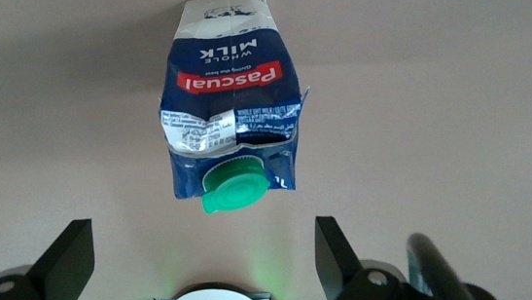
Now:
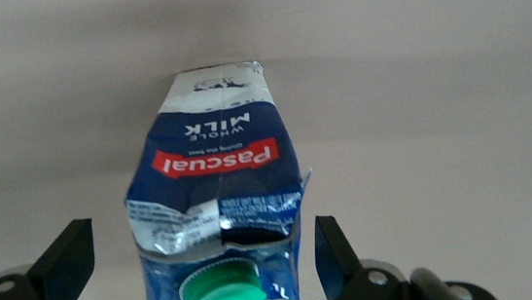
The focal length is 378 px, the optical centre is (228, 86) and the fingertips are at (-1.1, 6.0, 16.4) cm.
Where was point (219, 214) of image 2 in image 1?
[235, 120]
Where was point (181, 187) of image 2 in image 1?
[201, 101]
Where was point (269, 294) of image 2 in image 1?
[272, 184]
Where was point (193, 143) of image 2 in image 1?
[208, 65]
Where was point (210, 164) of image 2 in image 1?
[224, 82]
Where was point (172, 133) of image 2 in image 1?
[189, 57]
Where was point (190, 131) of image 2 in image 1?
[204, 54]
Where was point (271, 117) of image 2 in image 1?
[276, 42]
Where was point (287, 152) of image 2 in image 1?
[289, 72]
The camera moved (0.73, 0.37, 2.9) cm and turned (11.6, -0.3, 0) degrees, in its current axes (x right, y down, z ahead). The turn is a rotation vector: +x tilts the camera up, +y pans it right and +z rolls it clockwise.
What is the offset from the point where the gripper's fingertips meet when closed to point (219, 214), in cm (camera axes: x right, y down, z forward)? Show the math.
Match in image 1: (235, 120)
Lens distortion: small
With the camera's turn undone = (235, 120) rotated by (-11.6, 0.3, 0) degrees = (237, 200)
Shift in x = 237 − 219 = 18 px
Pixels from centre = 237 − 228 = 9 px
Depth = (focal length × move right − pixels from centre × move ahead) ÷ shift = (378 × 0.73 − 9 × 2.9) ÷ 18 = (275.94 − 26.1) ÷ 18 = 249.84 ÷ 18 = 13.9 cm
Right of the camera = (x − centre x) × depth ÷ focal length = (219 − 228) × 13.9 ÷ 378 = -0.3 cm
Down from the camera = (y − centre y) × depth ÷ focal length = (214 − 86) × 13.9 ÷ 378 = 4.7 cm
Offset = (right, down, depth) − fingertips = (-0.3, 4.7, 13.9) − (-1.1, 6.0, 16.4) = (0.8, -1.3, -2.5) cm
Between the fingers? maybe
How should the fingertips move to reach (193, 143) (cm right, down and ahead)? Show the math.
Match in image 1: (208, 65)
Lens distortion: small
With the camera's turn undone = (208, 65) rotated by (-11.6, 0.3, 0) degrees = (210, 142)
Shift in x = 210 − 193 = 17 px
Pixels from centre = 210 − 228 = -18 px
Depth = (focal length × move right − pixels from centre × move ahead) ÷ shift = (378 × 0.73 − (-18) × 2.9) ÷ 17 = (275.94 − (-52.2)) ÷ 17 = 328.14 ÷ 17 = 19.3 cm
Right of the camera = (x − centre x) × depth ÷ focal length = (193 − 228) × 19.3 ÷ 378 = -1.8 cm
Down from the camera = (y − centre y) × depth ÷ focal length = (143 − 86) × 19.3 ÷ 378 = 2.9 cm
Offset = (right, down, depth) − fingertips = (-1.8, 2.9, 19.3) − (-1.1, 6.0, 16.4) = (-0.7, -3.1, 2.9) cm
Between the fingers? no
